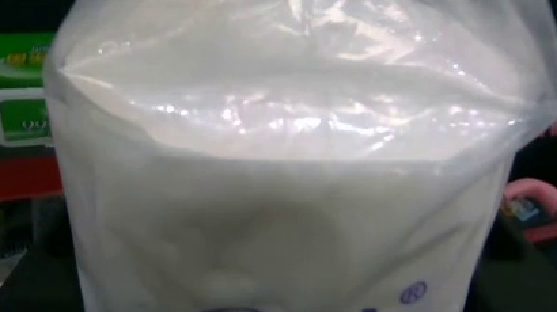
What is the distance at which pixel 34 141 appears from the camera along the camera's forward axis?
1.235ft

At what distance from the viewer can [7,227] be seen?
26.93 inches

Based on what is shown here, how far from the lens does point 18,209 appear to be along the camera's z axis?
0.702 metres

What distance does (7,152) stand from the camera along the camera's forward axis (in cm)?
37.5

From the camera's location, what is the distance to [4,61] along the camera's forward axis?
335 mm

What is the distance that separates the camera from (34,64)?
343 mm

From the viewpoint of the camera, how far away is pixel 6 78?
0.325m

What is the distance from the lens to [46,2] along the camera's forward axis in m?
0.559
